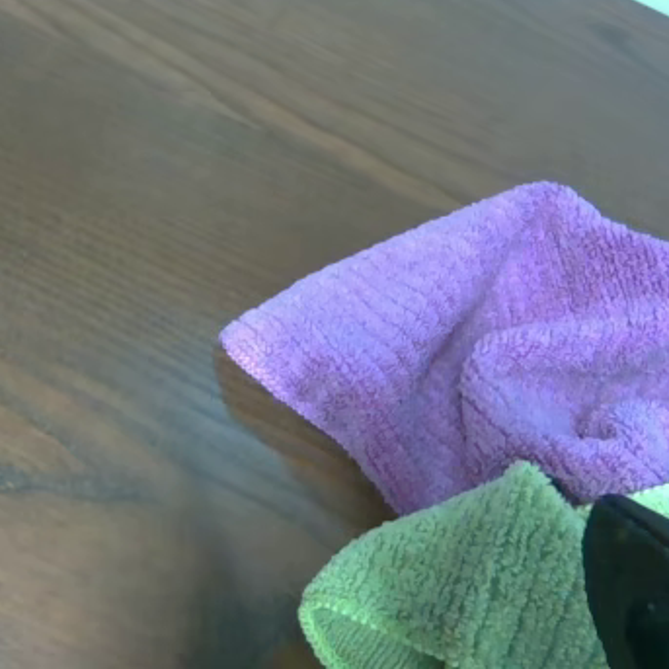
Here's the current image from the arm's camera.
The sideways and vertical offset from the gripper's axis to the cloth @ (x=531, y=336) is 9.1 cm to the right and 2.6 cm down.
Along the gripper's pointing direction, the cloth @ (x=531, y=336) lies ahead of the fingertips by 12.5 cm.
